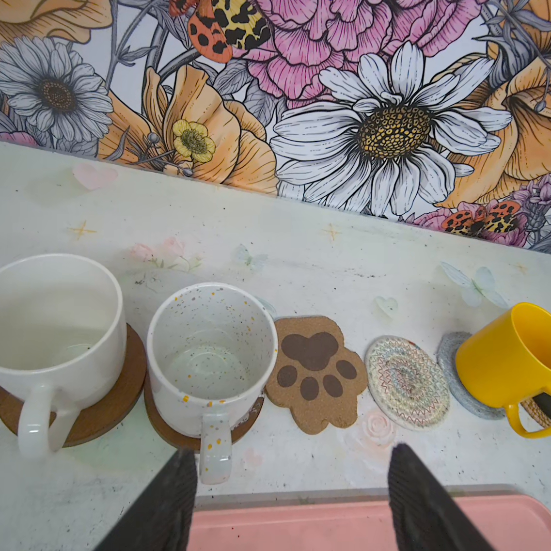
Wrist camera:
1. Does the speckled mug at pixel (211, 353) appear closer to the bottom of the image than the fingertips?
no
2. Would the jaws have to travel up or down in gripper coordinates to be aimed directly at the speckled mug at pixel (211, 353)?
down
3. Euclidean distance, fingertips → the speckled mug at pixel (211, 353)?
~23.2 centimetres
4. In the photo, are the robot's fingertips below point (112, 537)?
no
